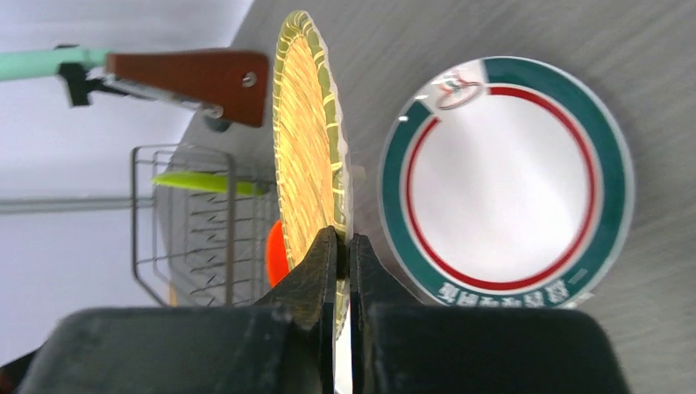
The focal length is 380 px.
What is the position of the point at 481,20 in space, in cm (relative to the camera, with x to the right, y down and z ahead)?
(11.2, -14.8, 31.4)

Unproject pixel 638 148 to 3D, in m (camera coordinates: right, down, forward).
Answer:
(0.187, -0.031, 0.239)

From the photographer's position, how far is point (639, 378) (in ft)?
0.80

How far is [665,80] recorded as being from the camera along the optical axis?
22.8cm

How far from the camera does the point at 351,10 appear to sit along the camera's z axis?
1.404 feet

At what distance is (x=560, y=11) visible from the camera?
10.63 inches

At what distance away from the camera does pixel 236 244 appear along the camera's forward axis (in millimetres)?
652

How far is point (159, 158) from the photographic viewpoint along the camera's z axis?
0.90 m

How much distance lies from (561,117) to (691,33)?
0.08 meters

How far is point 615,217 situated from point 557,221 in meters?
0.04

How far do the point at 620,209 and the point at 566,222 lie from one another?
0.04 meters

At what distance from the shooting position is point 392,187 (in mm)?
360

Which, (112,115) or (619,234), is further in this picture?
(112,115)

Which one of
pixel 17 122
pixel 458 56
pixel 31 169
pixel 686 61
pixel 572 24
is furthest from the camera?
pixel 31 169

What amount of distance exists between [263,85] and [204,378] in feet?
1.86

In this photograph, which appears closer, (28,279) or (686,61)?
(686,61)

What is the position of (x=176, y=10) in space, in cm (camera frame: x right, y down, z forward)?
(-26.8, -29.1, 59.1)

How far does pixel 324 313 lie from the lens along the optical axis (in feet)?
0.23

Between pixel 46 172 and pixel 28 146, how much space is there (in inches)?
3.94

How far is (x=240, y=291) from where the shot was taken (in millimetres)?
649

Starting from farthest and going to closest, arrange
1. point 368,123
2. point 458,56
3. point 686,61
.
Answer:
1. point 368,123
2. point 458,56
3. point 686,61

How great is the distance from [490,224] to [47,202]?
99.9 cm

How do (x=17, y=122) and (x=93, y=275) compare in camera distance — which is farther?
(x=93, y=275)
